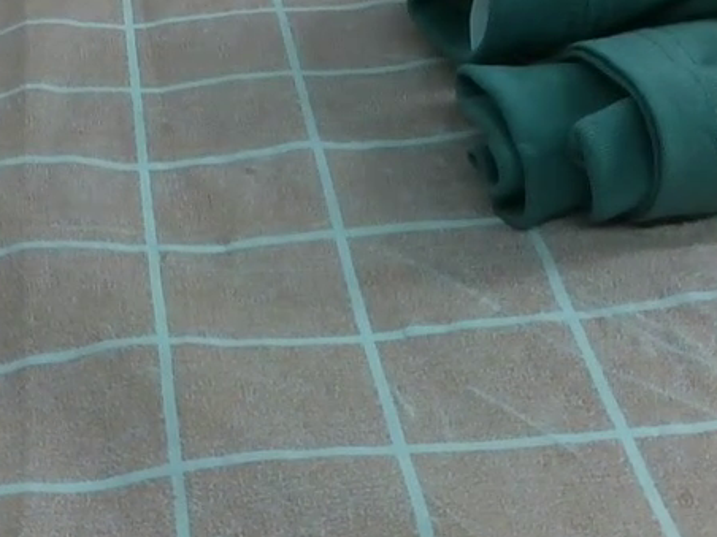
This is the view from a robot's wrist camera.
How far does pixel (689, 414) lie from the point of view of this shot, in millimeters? 315 millimeters
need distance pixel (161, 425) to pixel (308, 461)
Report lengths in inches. 1.3 inches
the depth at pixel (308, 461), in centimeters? 30.0 centimeters
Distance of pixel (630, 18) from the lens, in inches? 15.5 inches
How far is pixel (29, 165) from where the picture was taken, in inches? 15.1 inches
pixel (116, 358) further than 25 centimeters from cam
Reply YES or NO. YES
